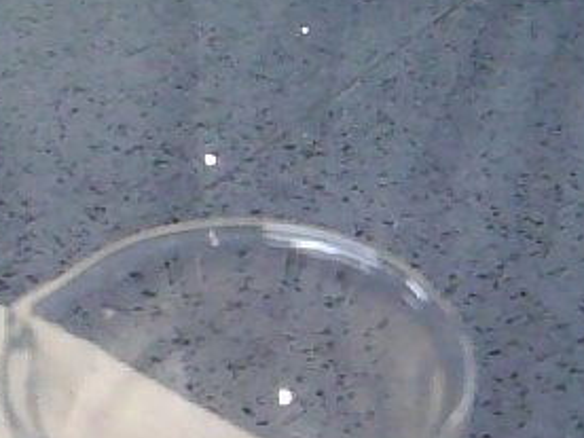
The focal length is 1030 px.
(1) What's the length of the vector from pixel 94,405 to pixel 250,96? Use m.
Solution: 0.169m
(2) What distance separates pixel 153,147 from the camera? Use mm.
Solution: 306mm
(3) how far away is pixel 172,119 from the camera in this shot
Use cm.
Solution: 32.2cm
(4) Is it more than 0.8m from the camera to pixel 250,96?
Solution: no
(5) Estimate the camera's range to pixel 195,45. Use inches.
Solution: 14.6in
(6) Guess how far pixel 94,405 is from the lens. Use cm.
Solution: 18.6cm
